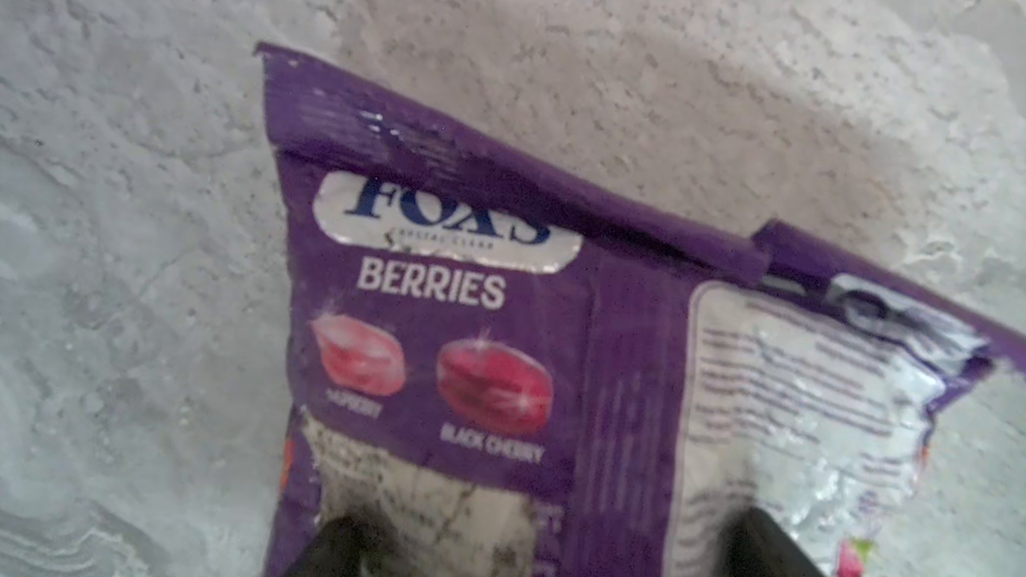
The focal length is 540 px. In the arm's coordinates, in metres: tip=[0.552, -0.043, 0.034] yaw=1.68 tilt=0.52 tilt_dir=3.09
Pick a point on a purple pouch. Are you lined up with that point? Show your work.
Purple pouch: at (573, 371)
Where the gripper would land: (547, 537)
Gap right in the picture ≈ 0.001 m
Gap up in the picture ≈ 0.032 m
Picture right, in the arm's axes = (cos(yaw), sin(yaw)) = (cos(1.68), sin(1.68)) = (-0.109, 0.994)
Picture up, in the arm's axes = (-sin(yaw), cos(yaw)) = (-0.994, -0.109)
Move = gap right × picture right + gap up × picture up = 0.001 × (-0.109, 0.994) + 0.032 × (-0.994, -0.109) = (-0.032, -0.002) m
Target = tip + move = (0.552, -0.043) + (-0.032, -0.002) = (0.520, -0.045) m
Length of the move = √((-0.032)² + (-0.002)²) = 0.032 m
Lined up (within 0.02 m)? 0.032 ≥ 0.02, so no
